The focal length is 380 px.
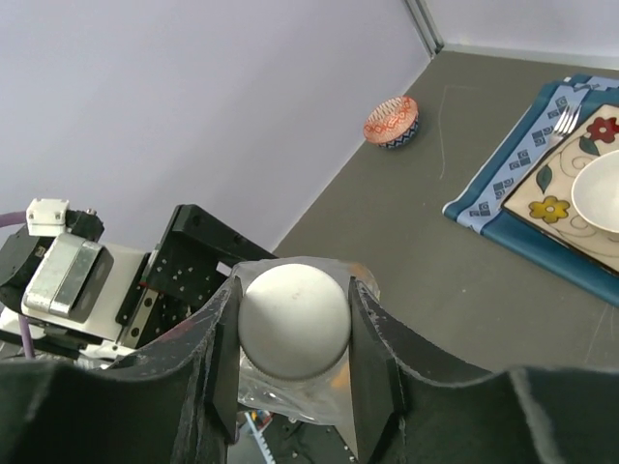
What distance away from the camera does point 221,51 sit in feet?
2.223

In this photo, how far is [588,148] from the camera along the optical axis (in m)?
0.534

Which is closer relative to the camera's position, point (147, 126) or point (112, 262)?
point (112, 262)

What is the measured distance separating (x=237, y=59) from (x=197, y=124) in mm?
140

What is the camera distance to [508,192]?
581 mm

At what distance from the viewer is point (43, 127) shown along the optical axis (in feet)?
1.961

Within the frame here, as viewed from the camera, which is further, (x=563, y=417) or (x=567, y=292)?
(x=567, y=292)

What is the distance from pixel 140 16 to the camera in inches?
23.51

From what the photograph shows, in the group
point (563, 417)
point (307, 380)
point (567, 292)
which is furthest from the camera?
point (567, 292)

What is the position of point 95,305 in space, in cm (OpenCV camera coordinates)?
(-13.2, 4.4, 23.1)

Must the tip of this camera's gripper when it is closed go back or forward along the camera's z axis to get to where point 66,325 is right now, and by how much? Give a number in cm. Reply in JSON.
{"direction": "forward", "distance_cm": 6.7}

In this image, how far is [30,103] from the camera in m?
0.578

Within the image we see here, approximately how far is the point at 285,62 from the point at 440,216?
16.55 inches

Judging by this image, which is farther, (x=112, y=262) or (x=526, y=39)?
(x=526, y=39)

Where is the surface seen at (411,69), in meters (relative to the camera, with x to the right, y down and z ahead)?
(0.243, -0.394, 0.894)

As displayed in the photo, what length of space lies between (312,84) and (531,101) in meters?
0.411

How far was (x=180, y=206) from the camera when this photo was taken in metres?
0.264

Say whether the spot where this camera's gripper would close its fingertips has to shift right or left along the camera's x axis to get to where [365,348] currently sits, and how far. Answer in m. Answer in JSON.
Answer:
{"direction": "right", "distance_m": 0.018}

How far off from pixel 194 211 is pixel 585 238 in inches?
19.10

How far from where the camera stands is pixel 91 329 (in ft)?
0.755

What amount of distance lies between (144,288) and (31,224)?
2.98 inches

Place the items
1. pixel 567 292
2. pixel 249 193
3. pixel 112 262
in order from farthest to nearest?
pixel 249 193, pixel 567 292, pixel 112 262

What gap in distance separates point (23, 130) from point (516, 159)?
30.84 inches

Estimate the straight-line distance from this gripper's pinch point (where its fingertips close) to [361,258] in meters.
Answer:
0.565

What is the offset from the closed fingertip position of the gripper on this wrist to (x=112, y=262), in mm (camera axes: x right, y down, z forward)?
(-116, -3, 81)

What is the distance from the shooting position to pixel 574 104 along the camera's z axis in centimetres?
58.4

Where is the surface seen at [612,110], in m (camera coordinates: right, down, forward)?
(0.433, -0.178, 0.534)
